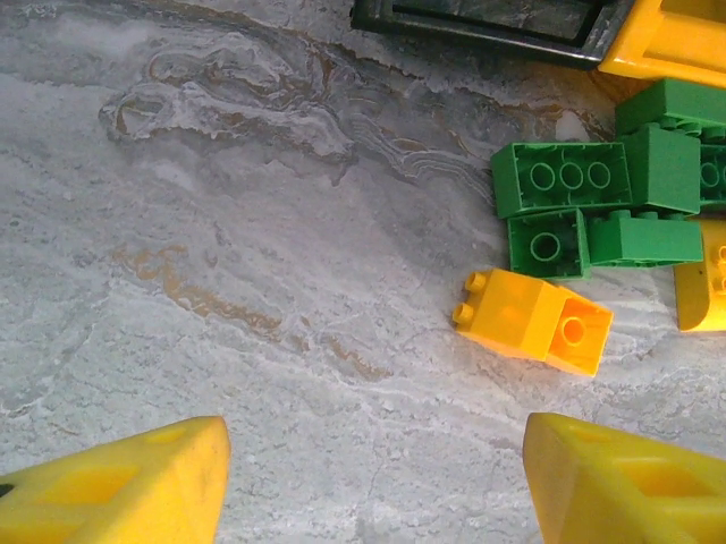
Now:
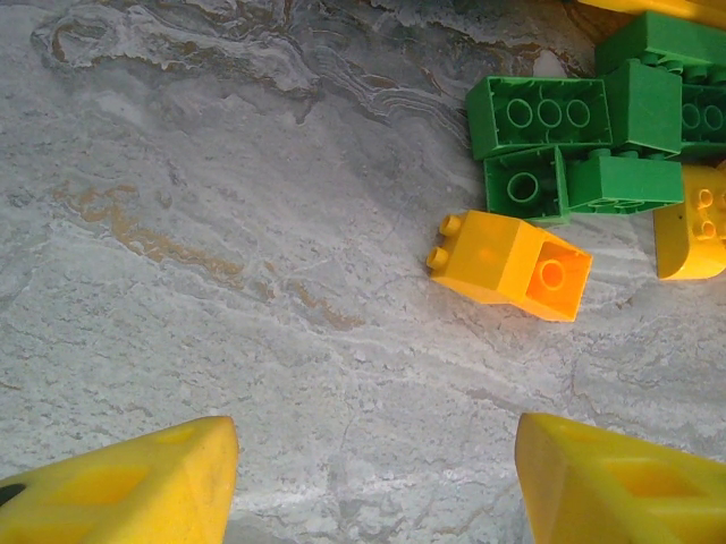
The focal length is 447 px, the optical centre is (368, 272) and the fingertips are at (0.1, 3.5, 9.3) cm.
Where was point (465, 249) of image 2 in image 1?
[490, 306]
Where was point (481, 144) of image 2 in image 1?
[505, 203]
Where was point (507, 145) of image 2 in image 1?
[530, 208]
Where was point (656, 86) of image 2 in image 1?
[674, 149]
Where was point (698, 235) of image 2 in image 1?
[718, 290]
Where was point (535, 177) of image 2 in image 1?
[557, 237]
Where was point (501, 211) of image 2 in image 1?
[525, 269]
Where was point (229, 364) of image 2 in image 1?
[267, 413]
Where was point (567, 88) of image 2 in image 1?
[588, 151]
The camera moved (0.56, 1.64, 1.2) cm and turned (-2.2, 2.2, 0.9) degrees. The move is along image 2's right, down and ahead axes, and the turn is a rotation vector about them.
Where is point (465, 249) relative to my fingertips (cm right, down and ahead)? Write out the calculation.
Same point in image 1: (490, 306)
Lens distortion: small
Corrected for the turn = (490, 306) rotated by (2.2, -2.2, -0.9) degrees = (472, 287)
Disparity in y = 287 − 249 = 38 px
Pixels from centre = 287 − 272 = 15 px
Depth = (focal length × move down − pixels from centre × move ahead) ÷ disparity = (447 × 1.64 − 15 × 1.2) ÷ 38 = (733.08 − 18) ÷ 38 = 715.08 ÷ 38 = 18.8 cm
Right of the camera = (x − centre x) × depth ÷ focal length = (465 − 368) × 18.8 ÷ 447 = 4.1 cm
Down from the camera = (y − centre y) × depth ÷ focal length = (249 − 272) × 18.8 ÷ 447 = -1.0 cm
From the fingertips = (right, down, depth) − fingertips = (4.1, -1.0, 18.8) − (0.1, 3.5, 9.3) = (4.0, -4.5, 9.5) cm
Would the fingertips close on that exact spot? no
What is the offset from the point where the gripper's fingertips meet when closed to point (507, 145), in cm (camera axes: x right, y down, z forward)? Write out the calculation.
Same point in image 1: (530, 208)
Lens distortion: small
Corrected for the turn = (530, 208) rotated by (2.2, -2.2, -0.9) degrees = (511, 189)
Disparity in y = 189 − 145 = 44 px
Pixels from centre = 189 − 272 = -83 px
Depth = (focal length × move down − pixels from centre × move ahead) ÷ disparity = (447 × 1.64 − (-83) × 1.2) ÷ 44 = (733.08 − (-99.6)) ÷ 44 = 832.68 ÷ 44 = 18.9 cm
Right of the camera = (x − centre x) × depth ÷ focal length = (507 − 368) × 18.9 ÷ 447 = 5.9 cm
Down from the camera = (y − centre y) × depth ÷ focal length = (145 − 272) × 18.9 ÷ 447 = -5.4 cm
From the fingertips = (right, down, depth) − fingertips = (5.9, -5.4, 18.9) − (0.1, 3.5, 9.3) = (5.8, -8.9, 9.6) cm
Would the fingertips close on that exact spot? no
